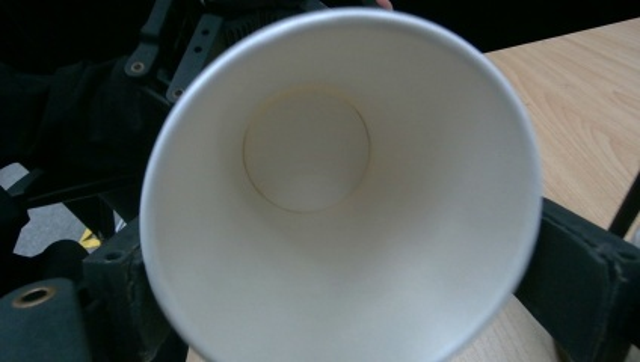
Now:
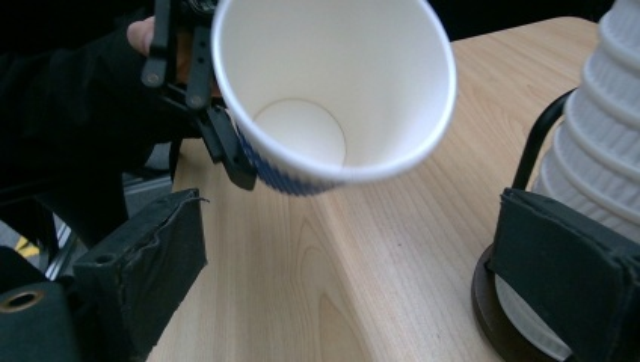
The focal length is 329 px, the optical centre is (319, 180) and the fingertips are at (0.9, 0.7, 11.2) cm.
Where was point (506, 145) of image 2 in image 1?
[589, 159]
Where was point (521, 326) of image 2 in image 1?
out of view
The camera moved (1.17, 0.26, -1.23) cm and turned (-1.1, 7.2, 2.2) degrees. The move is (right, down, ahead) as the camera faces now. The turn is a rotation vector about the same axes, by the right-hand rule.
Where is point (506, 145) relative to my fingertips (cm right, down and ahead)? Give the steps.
Match in image 1: (589, 159)
Lens distortion: small, but the shift is too small to rely on once the turn is undone
Estimated depth ≈ 31.0 cm
Right of the camera ≈ 17.8 cm
Down from the camera ≈ -3.3 cm
From the fingertips = (right, down, depth) - fingertips = (17.8, -3.3, 31.0) - (0.9, 0.7, 11.2) = (16.9, -4.0, 19.8) cm
Would the fingertips close on that exact spot? no
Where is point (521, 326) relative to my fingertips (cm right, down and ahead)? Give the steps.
Match in image 1: out of view, so can't triangulate
Estimated depth ≈ 17.4 cm
Right of the camera = (x - centre x) * depth / focal length = (521 - 319) * 17.4 / 329 = 10.7 cm
Down from the camera = (y - centre y) * depth / focal length = (326 - 180) * 17.4 / 329 = 7.7 cm
From the fingertips = (right, down, depth) - fingertips = (10.7, 7.7, 17.4) - (0.9, 0.7, 11.2) = (9.8, 7.0, 6.2) cm
Would the fingertips close on that exact spot? no
